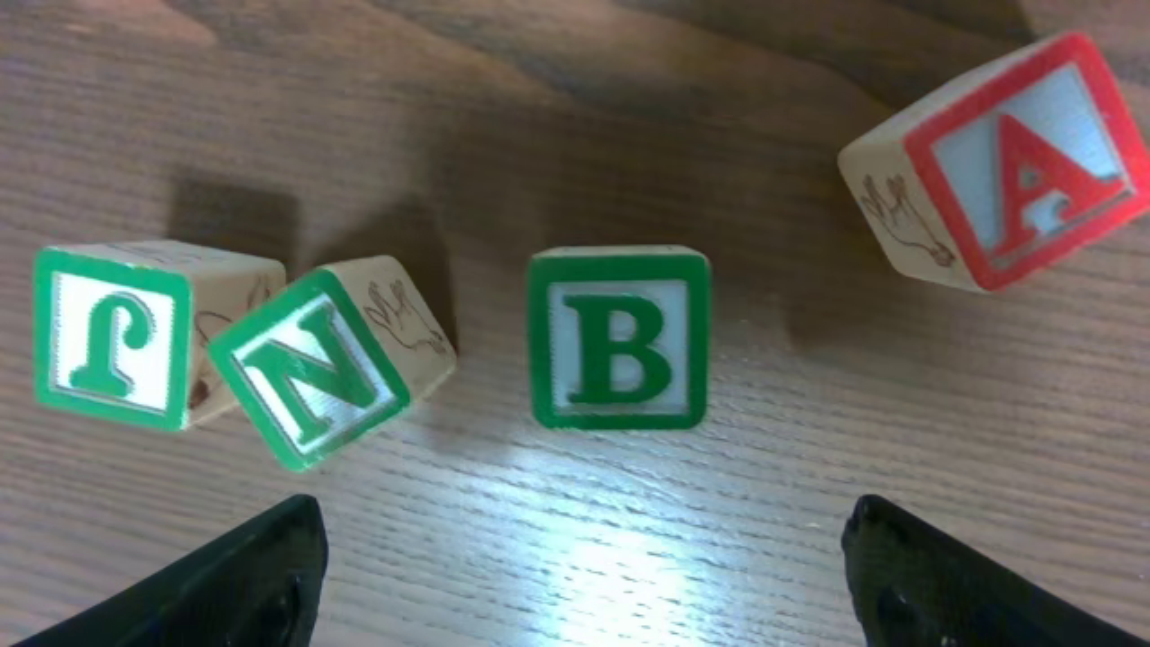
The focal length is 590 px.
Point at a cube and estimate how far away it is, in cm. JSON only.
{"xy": [329, 360], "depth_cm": 10.3}
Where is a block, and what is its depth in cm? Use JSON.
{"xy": [617, 297], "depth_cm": 9.6}
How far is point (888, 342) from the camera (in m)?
0.124
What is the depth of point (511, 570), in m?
0.141
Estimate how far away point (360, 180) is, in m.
0.127
